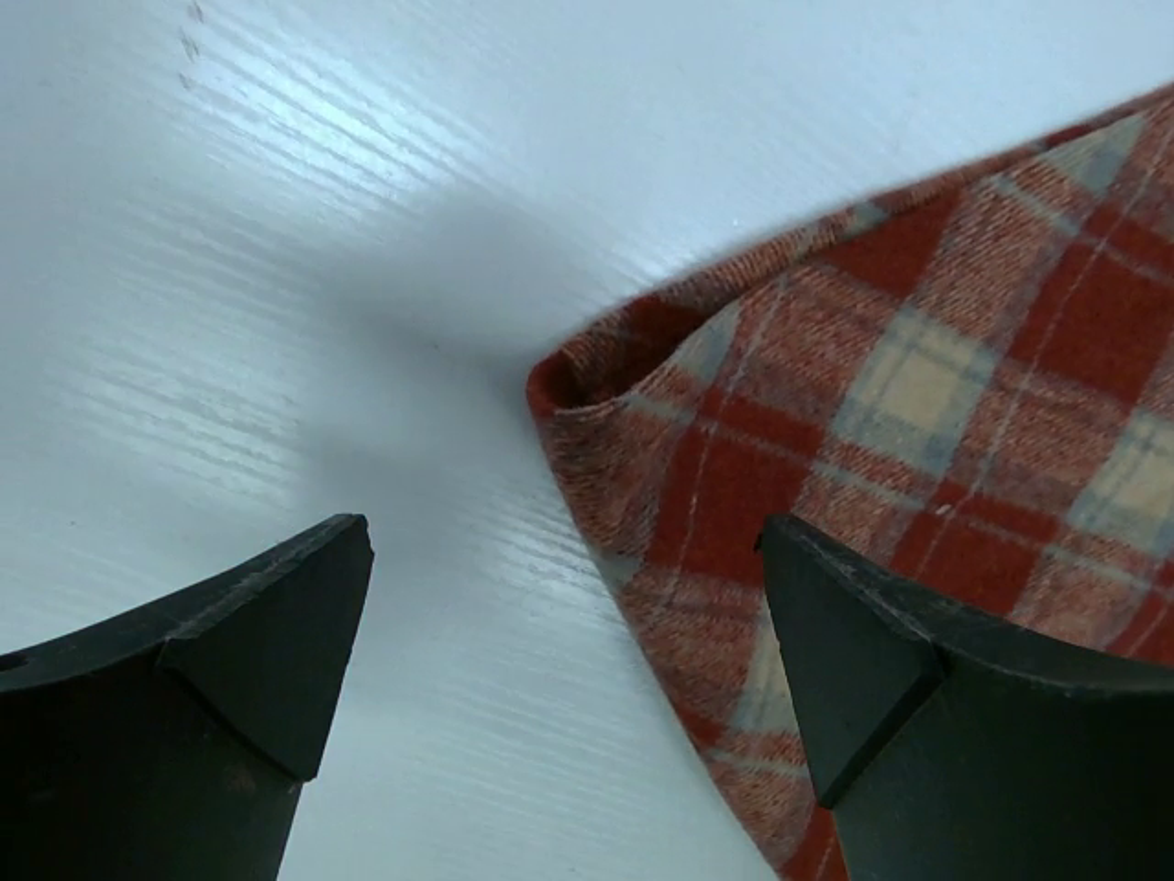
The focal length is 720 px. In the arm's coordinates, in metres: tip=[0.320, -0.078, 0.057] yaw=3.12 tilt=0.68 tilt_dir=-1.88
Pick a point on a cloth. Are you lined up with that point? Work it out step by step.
Cloth: pixel (930, 371)
Where the gripper would land, going straight down: (532, 471)
Gap right in the image: about 0.119 m
Gap up in the image: about 0.024 m
Image right, in the arm's axes = (cos(yaw), sin(yaw)) = (cos(3.12), sin(3.12)) = (-1.000, 0.022)
Image up, in the arm's axes = (-sin(yaw), cos(yaw)) = (-0.022, -1.000)
Move = gap right * image right + gap up * image up = 0.119 * (-1.000, 0.022) + 0.024 * (-0.022, -1.000) = (-0.120, -0.021) m
Target = tip + move = (0.320, -0.078) + (-0.120, -0.021) = (0.200, -0.099) m
Length of the move = sqrt((-0.120)^2 + (-0.021)^2) = 0.122 m
Lined up (within 0.02 m)? 0.122 >= 0.02, so no
